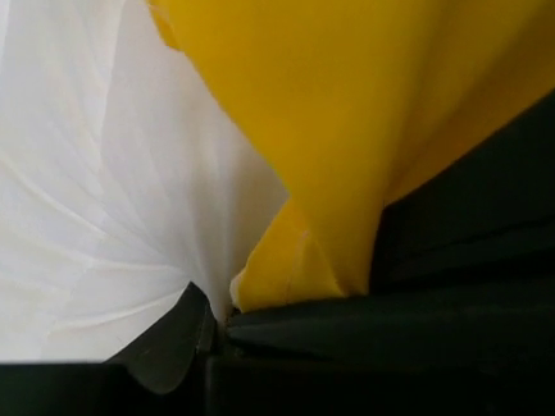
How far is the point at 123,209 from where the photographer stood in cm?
22.5

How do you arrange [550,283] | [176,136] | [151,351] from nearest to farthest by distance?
[550,283], [151,351], [176,136]

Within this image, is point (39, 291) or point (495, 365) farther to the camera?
point (39, 291)

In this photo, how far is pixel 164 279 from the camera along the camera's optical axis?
229mm

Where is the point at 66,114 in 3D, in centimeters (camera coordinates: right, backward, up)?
(-9.7, -22.8, 4.3)

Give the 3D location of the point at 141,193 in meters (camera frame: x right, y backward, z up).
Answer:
(-0.060, -0.218, 0.006)

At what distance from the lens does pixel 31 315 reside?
24.7 cm

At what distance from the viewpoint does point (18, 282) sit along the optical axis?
248mm

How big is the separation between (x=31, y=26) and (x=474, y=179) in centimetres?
23.2

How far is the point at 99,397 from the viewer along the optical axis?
0.036m

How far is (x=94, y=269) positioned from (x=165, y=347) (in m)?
0.169

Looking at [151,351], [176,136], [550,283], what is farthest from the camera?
[176,136]

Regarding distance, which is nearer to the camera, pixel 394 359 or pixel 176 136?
pixel 394 359

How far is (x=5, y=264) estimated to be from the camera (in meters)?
0.247

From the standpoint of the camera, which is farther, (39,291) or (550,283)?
(39,291)

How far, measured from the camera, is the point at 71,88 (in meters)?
0.225

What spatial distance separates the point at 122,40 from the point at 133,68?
0.014 m

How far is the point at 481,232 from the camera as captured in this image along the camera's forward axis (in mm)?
48

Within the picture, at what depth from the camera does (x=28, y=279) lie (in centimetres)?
24.7

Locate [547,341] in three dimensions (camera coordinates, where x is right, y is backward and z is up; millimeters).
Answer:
(22, -41, -11)

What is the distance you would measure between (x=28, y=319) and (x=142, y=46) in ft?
0.484
